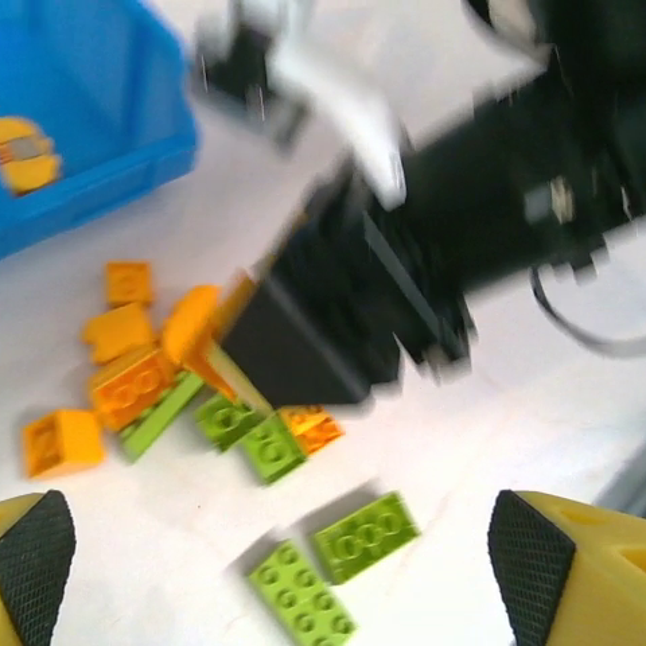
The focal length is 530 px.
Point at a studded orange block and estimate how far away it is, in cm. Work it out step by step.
Location: (128, 386)
Edge pixels: (97, 411), (165, 357)
Size in the image = √((165 - 97)² + (411 - 357)²) = 87 px
Real size ≈ 5.2 cm
Depth = focal length · real size / size in the image = 530 · 5.2 / 87 = 31.7 cm
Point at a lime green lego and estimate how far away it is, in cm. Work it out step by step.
Location: (376, 530)
Edge pixels: (352, 515), (377, 561)
Size in the image = √((377 - 352)² + (561 - 515)²) = 52 px
Real size ≈ 3.0 cm
Depth = focal length · real size / size in the image = 530 · 3.0 / 52 = 30.6 cm
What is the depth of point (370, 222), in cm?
14.2
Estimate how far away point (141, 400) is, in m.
0.321
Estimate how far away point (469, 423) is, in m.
0.413
